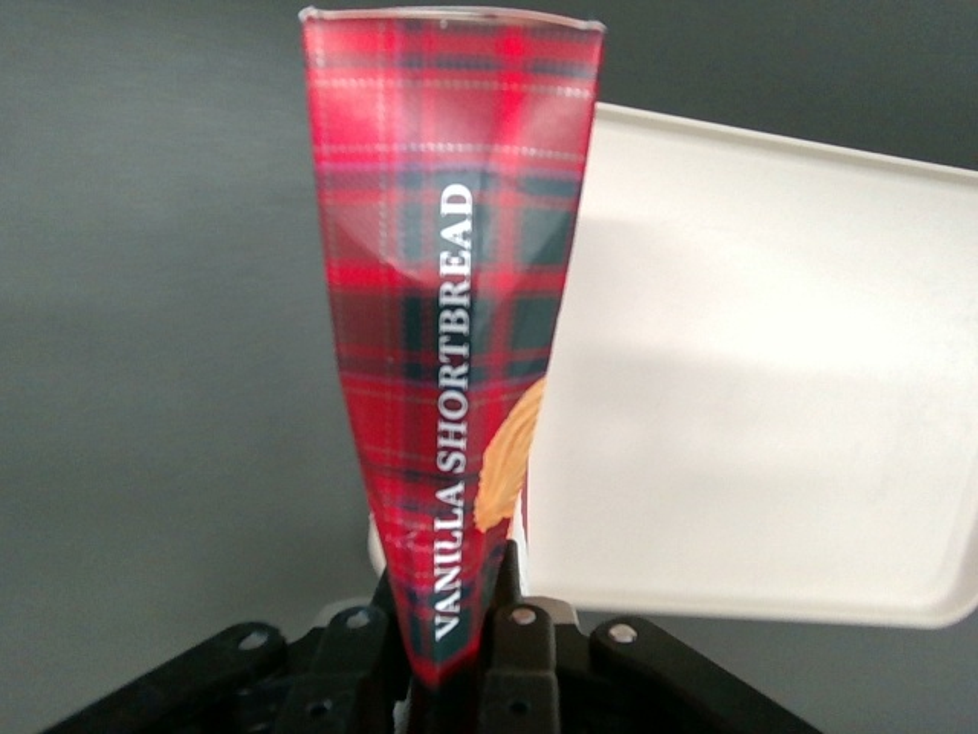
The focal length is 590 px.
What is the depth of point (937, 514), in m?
0.36
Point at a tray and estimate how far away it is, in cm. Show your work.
Location: (755, 450)
Opposite edges: (749, 617), (773, 136)
Span in pixels = √((773 - 749)² + (617 - 136)²) = 482 px
True span ≈ 27.7 cm
Depth = focal length · true span / span in pixels = 590 · 27.7 / 482 = 33.9 cm
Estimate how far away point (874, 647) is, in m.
0.38
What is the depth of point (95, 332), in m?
0.28
